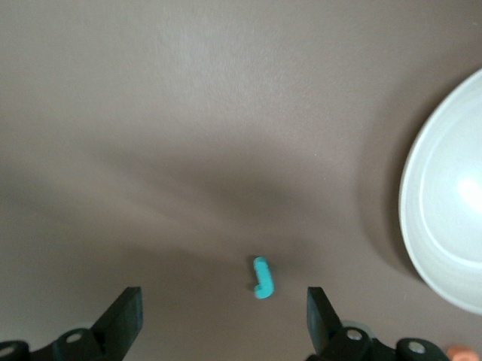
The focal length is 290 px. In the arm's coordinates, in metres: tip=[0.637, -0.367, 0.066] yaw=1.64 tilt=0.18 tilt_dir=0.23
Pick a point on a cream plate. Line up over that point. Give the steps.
Cream plate: at (444, 218)
Where the gripper would land: (227, 239)
Offset right in the picture ≈ 0.169 m
Offset up in the picture ≈ 0.016 m
Picture right, in the arm's axes = (cos(yaw), sin(yaw)) = (cos(1.64), sin(1.64)) = (-0.069, 0.998)
Picture up, in the arm's axes = (-sin(yaw), cos(yaw)) = (-0.998, -0.069)
Move = offset right × picture right + offset up × picture up = 0.169 × (-0.069, 0.998) + 0.016 × (-0.998, -0.069) = (-0.028, 0.168) m
Target = tip + move = (0.637, -0.367) + (-0.028, 0.168) = (0.609, -0.199) m
Distance to move = √((-0.028)² + 0.168²) = 0.170 m
Lined up before the move (within 0.02 m)? 0.170 ≥ 0.02, so no
